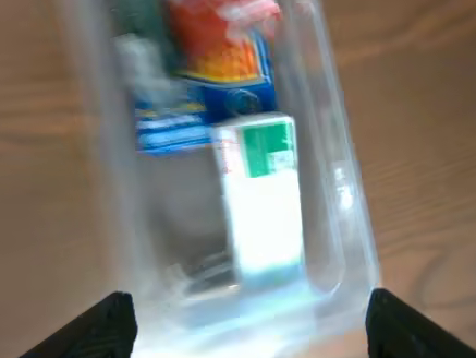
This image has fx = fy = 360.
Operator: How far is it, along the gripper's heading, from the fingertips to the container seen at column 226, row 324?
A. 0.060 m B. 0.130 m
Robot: B.
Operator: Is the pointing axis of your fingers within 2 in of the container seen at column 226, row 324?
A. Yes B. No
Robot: B.
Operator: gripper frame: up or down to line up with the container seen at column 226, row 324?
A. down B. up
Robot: A.
